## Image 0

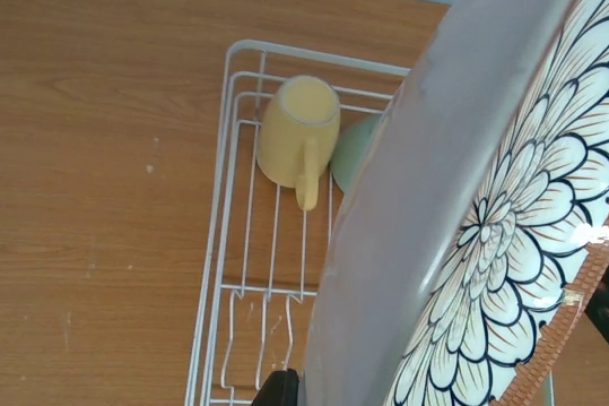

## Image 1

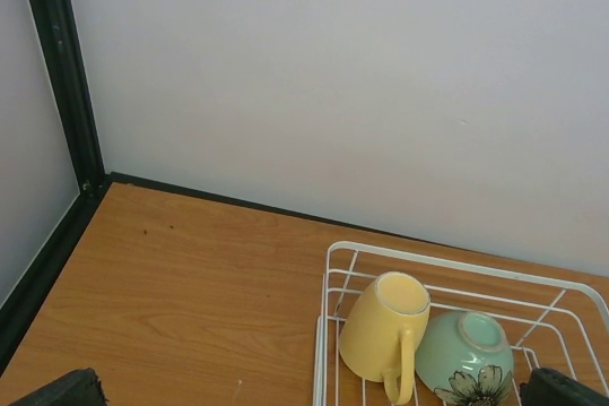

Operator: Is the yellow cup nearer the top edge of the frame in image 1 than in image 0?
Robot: no
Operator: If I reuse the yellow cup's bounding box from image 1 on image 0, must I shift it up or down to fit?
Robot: up
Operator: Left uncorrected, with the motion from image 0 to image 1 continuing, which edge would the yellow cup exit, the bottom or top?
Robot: bottom
